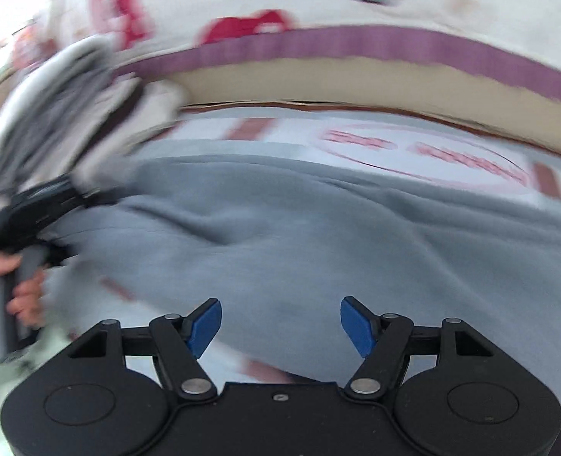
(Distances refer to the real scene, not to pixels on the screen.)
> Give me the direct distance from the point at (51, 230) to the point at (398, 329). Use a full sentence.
Measured in 3D, the distance from the point at (51, 230) to the point at (398, 329) is 13.8 inches.
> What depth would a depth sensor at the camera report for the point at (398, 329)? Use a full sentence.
The point at (398, 329) lies at roughly 3.2 inches from the camera.
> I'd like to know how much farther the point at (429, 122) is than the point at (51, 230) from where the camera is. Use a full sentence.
How much farther the point at (429, 122) is than the point at (51, 230) from the camera: 3.2 inches.
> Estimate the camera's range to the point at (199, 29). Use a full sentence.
The z-distance from the camera to the point at (199, 29) is 15.4 inches.
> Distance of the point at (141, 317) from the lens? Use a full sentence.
From the lens, the point at (141, 317) is about 9.7 inches away.
